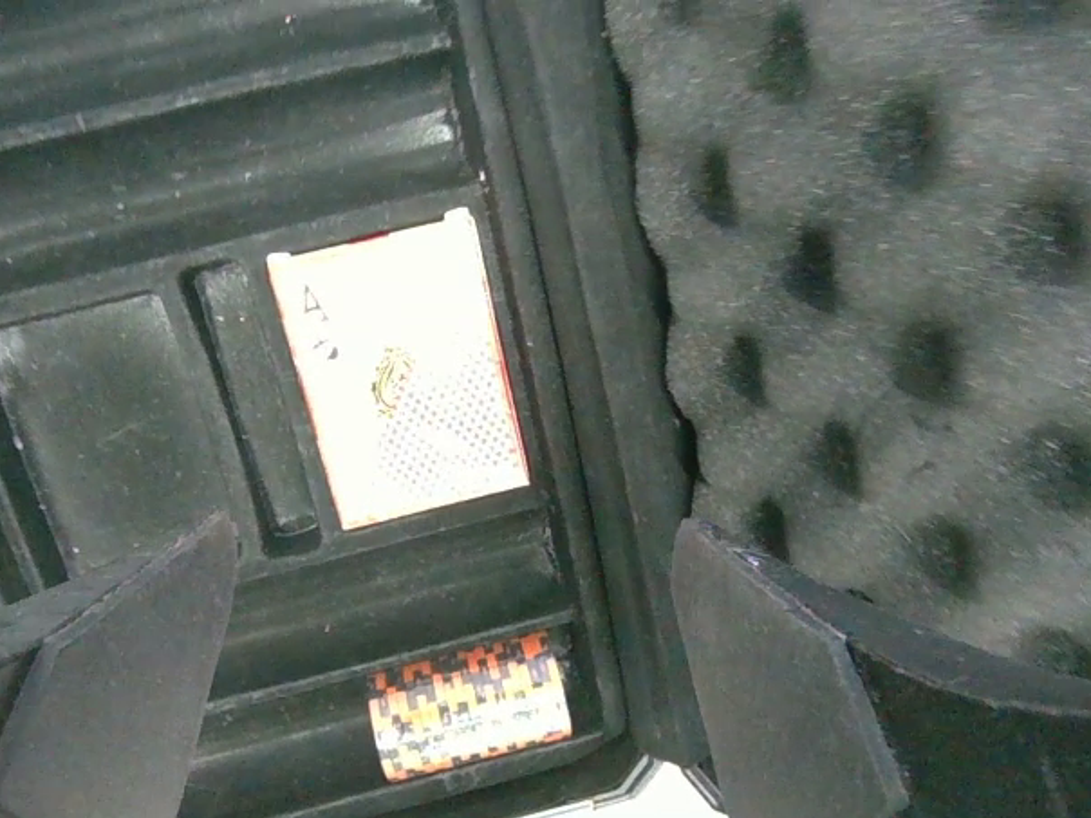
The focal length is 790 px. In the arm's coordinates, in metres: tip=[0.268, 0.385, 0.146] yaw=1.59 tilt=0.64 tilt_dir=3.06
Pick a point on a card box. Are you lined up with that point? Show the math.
Card box: pixel (403, 371)
Going straight down, the gripper lands at: (429, 408)
Error right in the picture ≈ -0.009 m
Error up in the picture ≈ 0.012 m
Picture right, in the arm's axes = (cos(yaw), sin(yaw)) = (cos(1.59), sin(1.59)) = (-0.019, 1.000)
Picture up, in the arm's axes = (-sin(yaw), cos(yaw)) = (-1.000, -0.019)
Move = error right × picture right + error up × picture up = -0.009 × (-0.019, 1.000) + 0.012 × (-1.000, -0.019) = (-0.012, -0.009) m
Target = tip + move = (0.268, 0.385) + (-0.012, -0.009) = (0.256, 0.376) m
Length of the move = √((-0.012)² + (-0.009)²) = 0.015 m
Lined up (within 0.02 m)? 0.015 < 0.02, so yes
